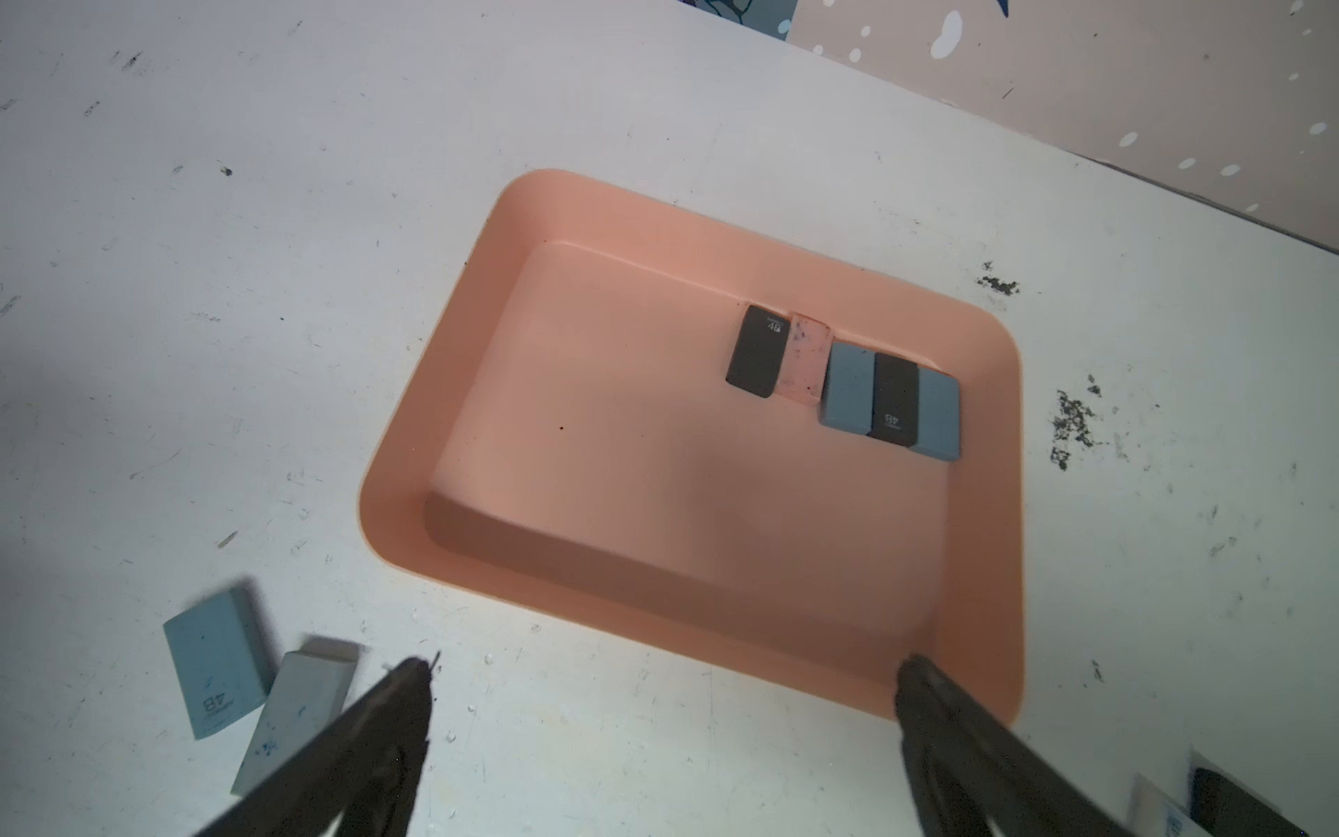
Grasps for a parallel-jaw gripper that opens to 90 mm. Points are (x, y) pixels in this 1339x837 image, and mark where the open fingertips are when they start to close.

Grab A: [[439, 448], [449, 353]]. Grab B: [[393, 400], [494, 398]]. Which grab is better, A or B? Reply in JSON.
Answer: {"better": "B", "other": "too_narrow"}

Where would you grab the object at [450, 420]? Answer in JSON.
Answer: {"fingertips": [[628, 697], [653, 563]]}

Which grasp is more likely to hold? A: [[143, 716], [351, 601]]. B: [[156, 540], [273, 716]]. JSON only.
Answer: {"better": "A", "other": "finger_hits_object"}

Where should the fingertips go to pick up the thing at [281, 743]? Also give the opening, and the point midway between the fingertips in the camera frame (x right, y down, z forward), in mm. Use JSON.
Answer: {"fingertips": [[163, 610], [337, 746]], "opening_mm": 89, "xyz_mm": [-166, 97, 186]}

